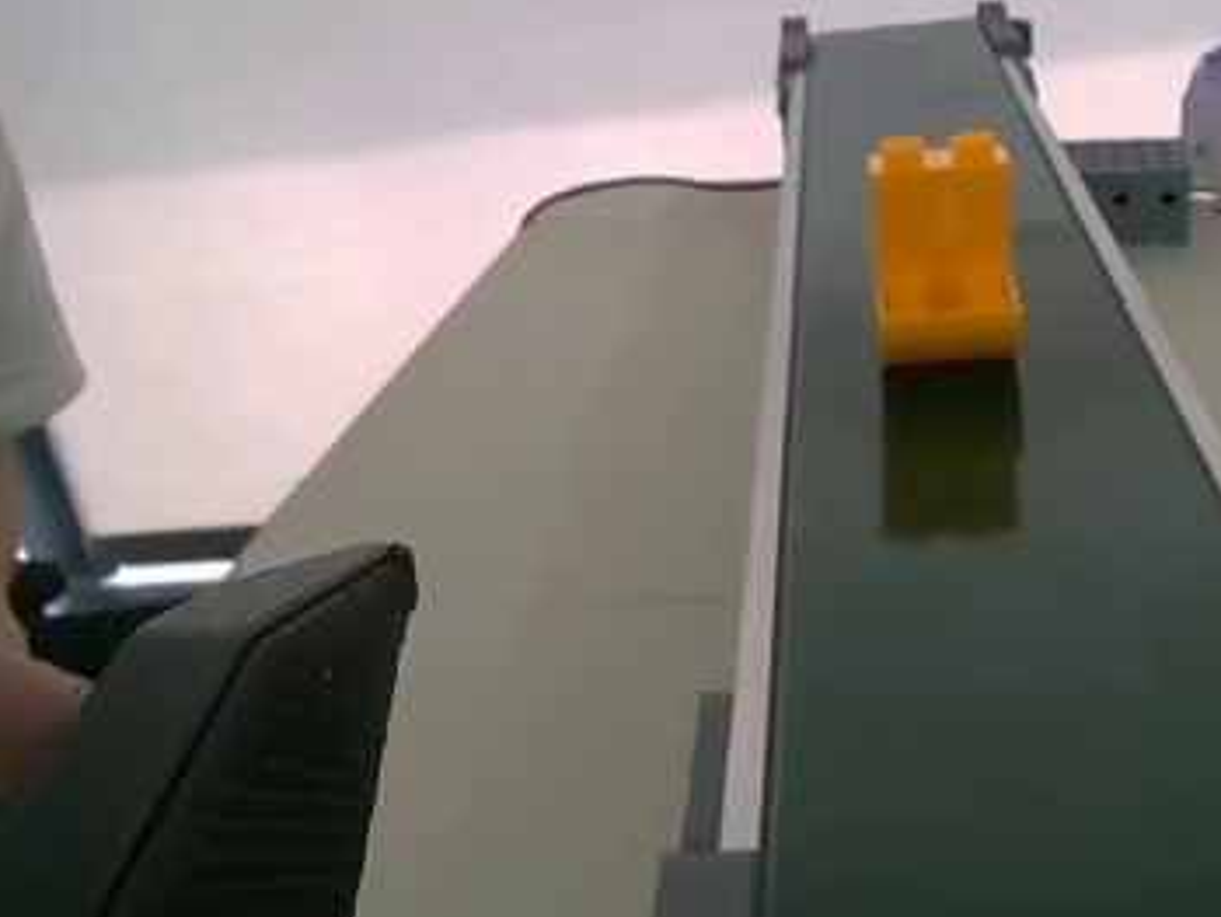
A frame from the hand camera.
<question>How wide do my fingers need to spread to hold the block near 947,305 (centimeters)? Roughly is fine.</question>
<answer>I'd put it at 3 centimeters.</answer>
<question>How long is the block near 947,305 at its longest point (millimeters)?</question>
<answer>Roughly 49 millimeters at its longest.</answer>
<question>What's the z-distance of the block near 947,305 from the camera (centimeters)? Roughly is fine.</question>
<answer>Around 31 centimeters.</answer>
